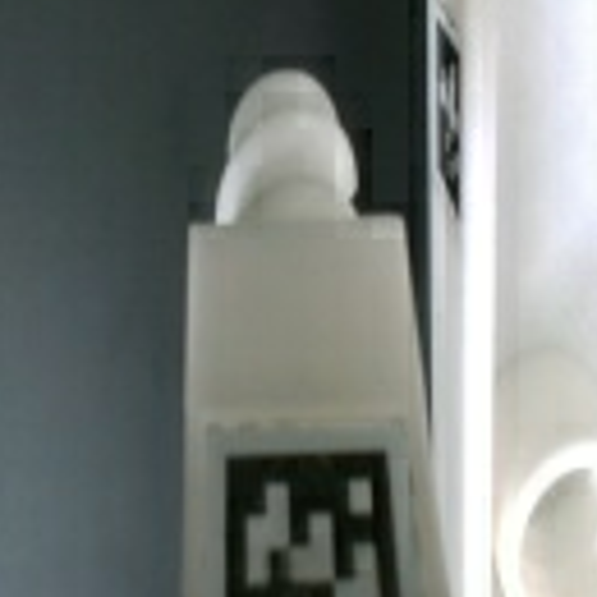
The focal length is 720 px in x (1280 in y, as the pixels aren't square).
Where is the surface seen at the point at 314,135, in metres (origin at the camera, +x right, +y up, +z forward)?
(0.002, 0.013, 0.100)

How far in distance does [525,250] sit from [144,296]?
0.310ft

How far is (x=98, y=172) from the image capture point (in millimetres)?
171

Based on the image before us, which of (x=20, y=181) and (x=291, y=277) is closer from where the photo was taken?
(x=291, y=277)

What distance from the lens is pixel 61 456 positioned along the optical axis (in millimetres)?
189

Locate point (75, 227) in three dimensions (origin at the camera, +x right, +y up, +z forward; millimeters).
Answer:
(-54, 10, 174)

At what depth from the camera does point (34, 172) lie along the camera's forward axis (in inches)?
6.67

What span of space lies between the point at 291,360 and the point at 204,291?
1.2 centimetres

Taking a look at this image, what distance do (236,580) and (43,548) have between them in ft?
0.450

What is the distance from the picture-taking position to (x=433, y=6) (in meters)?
0.161

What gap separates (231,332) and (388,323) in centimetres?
1.9

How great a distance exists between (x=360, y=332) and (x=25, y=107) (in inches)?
4.32

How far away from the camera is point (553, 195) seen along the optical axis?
0.178 m

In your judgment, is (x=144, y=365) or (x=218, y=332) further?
(x=144, y=365)

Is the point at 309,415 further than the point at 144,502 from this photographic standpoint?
No

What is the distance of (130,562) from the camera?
0.198 metres

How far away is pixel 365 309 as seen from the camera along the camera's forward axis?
8.7cm

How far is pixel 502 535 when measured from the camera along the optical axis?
0.171 m

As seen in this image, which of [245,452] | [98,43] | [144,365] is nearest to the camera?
[245,452]

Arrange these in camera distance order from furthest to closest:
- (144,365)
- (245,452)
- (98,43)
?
1. (144,365)
2. (98,43)
3. (245,452)

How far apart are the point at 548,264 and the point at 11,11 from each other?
0.131 m

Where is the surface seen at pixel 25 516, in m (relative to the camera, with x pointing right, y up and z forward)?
(-0.074, -0.033, 0.192)

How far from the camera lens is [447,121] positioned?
0.510ft
